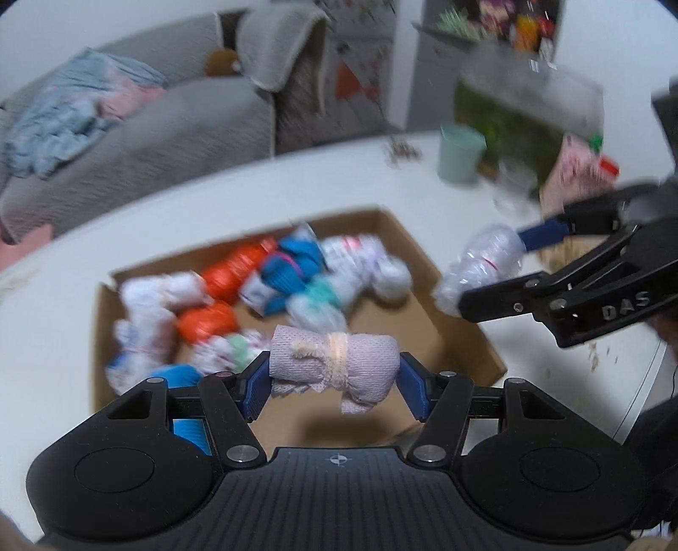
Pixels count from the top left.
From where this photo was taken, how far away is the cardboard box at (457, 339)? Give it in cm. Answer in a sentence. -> The camera sees the cardboard box at (457, 339) at a depth of 26.9 cm.
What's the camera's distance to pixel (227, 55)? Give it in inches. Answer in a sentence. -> From where the picture was taken, pixel (227, 55) is about 42.8 in away.
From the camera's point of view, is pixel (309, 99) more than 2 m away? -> no
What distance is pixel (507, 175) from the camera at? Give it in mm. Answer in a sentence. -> The distance from the camera to pixel (507, 175) is 401 mm.
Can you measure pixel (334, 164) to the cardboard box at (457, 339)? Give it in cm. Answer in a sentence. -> The vector from pixel (334, 164) to the cardboard box at (457, 339) has a length of 35.9 cm.
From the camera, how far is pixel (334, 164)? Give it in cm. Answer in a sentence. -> Along the camera's viewing axis, pixel (334, 164) is 50.0 cm out.
